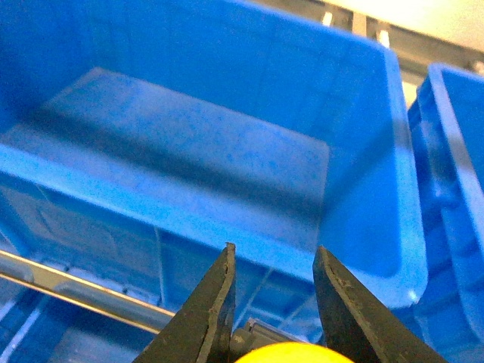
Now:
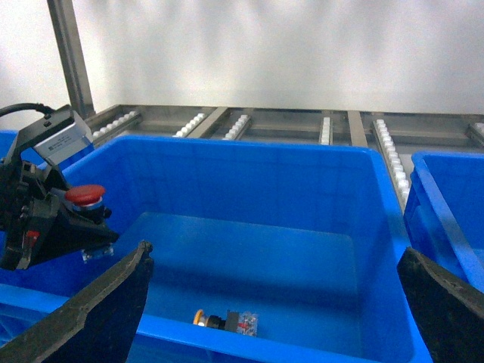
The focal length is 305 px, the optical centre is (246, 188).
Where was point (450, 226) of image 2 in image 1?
[457, 147]
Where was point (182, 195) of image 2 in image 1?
[146, 54]
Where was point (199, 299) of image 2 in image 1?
[150, 177]
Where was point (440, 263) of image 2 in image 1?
[432, 183]
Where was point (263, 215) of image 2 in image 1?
[239, 101]
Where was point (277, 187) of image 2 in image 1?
[264, 70]
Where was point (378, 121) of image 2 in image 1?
[382, 33]
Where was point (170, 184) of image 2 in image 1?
[133, 36]
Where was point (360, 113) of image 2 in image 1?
[366, 19]
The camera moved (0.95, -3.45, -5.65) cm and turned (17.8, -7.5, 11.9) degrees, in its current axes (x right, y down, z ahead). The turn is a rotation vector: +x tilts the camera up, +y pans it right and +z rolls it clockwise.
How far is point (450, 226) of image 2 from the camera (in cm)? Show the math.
Match in image 1: (457, 147)
Lens distortion: small
Corrected for the turn = (457, 147) rotated by (-17.8, 7.5, -11.9) degrees = (513, 191)
Disparity in x = 513 - 450 = 63 px
Pixels from centre = 513 - 246 = 267 px
Depth = (focal length * move right - pixels from centre * move ahead) / disparity = (305 * 0.95 - 267 * (-5.65)) / 63 = (289.75 - (-1508.55)) / 63 = 1798.3 / 63 = 28.5 cm
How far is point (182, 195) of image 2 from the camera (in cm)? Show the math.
Match in image 1: (146, 54)
Lens distortion: small
Corrected for the turn = (146, 54) rotated by (-17.8, 7.5, -11.9) degrees = (181, 175)
Disparity in y = 175 - 195 = -20 px
Pixels from centre = 175 - 188 = -13 px
Depth = (focal length * move down - pixels from centre * move ahead) / disparity = (305 * (-3.45) - (-13) * (-5.65)) / (-20) = (-1052.25 - 73.45) / (-20) = -1125.7 / (-20) = 56.3 cm
